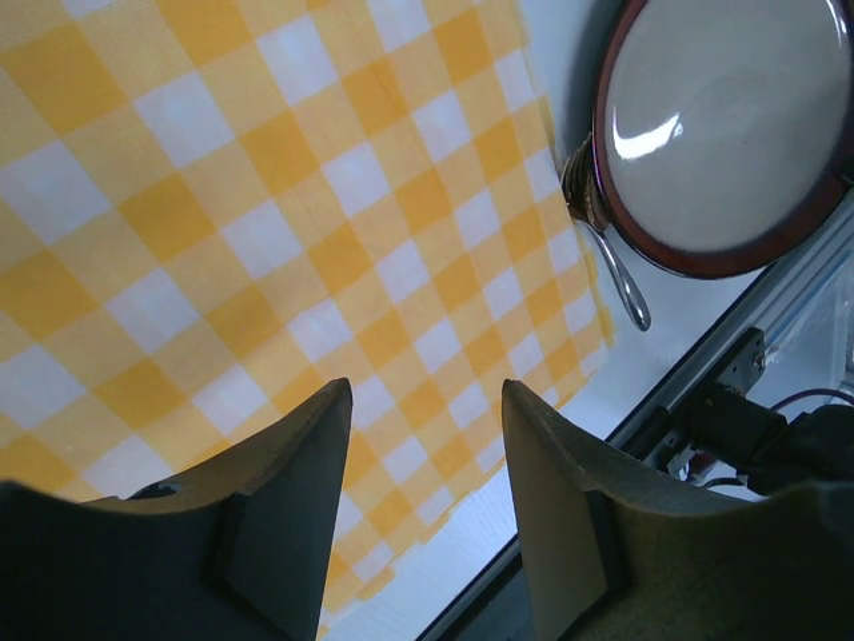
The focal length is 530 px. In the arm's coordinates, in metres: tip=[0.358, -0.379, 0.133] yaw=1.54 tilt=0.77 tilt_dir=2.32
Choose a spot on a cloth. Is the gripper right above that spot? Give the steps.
Cloth: pixel (268, 199)
Going straight down, the gripper lands at: (290, 295)
Offset right in the image ~ -0.005 m
Offset up in the image ~ 0.042 m
Image right, in the arm's axes = (cos(yaw), sin(yaw)) = (cos(1.54), sin(1.54)) = (0.031, 1.000)
Image up, in the arm's axes = (-sin(yaw), cos(yaw)) = (-1.000, 0.031)
Move = offset right * image right + offset up * image up = -0.005 * (0.031, 1.000) + 0.042 * (-1.000, 0.031) = (-0.042, -0.004) m
Goal = tip + move = (0.358, -0.379) + (-0.042, -0.004) = (0.316, -0.383) m
Distance to move = sqrt((-0.042)**2 + (-0.004)**2) = 0.042 m
Lined up (within 0.02 m)? 0.042 >= 0.02, so no
